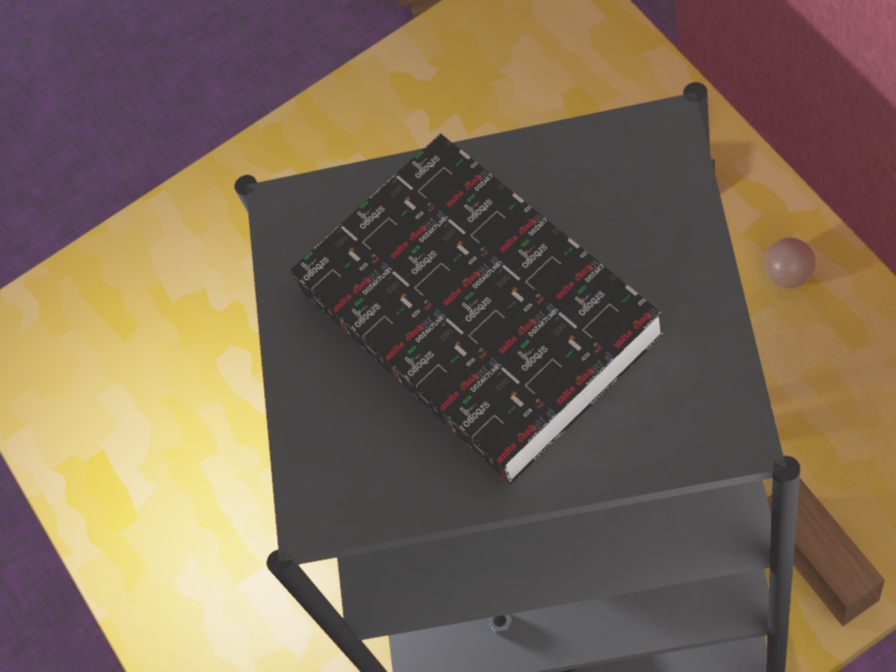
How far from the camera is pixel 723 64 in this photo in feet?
7.840

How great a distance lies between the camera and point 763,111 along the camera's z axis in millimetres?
2361

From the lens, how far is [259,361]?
1890mm

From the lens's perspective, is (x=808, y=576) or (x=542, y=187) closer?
(x=542, y=187)

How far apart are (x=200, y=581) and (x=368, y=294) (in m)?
0.737

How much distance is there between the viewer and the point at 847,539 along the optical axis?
5.281 ft

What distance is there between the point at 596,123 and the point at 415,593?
398mm

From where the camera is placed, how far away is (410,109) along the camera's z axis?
2005 millimetres

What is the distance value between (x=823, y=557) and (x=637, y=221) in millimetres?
575

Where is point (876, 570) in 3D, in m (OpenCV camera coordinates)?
(0.421, 0.230, 1.592)

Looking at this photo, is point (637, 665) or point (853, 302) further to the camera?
point (853, 302)

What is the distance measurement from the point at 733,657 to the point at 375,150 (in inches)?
29.68

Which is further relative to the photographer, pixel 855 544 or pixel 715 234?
pixel 855 544

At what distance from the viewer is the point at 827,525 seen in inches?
63.74

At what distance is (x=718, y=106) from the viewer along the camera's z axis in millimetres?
1933

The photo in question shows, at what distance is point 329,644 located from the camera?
173.0 cm

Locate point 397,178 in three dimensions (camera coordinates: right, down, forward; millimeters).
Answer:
(-37, -115, 1185)
